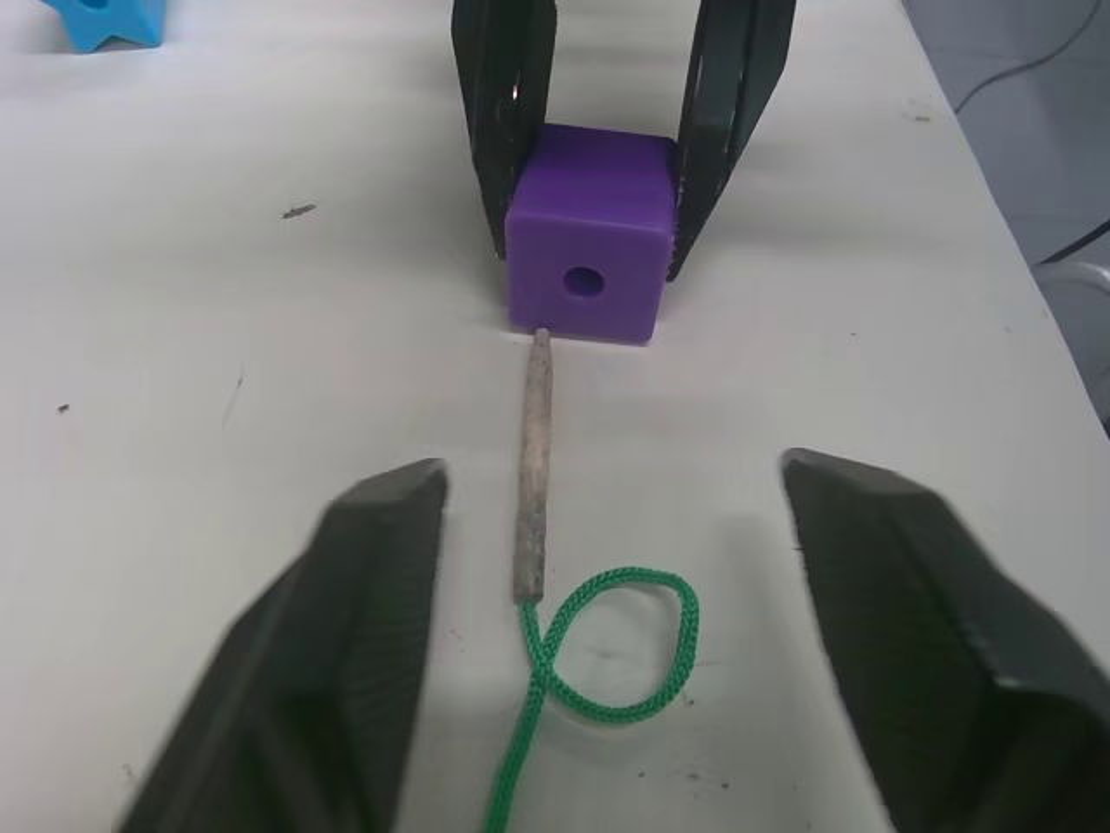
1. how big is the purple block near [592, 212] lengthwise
3.9cm.
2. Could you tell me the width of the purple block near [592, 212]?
2.8cm.
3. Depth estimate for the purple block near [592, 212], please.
11.5cm.
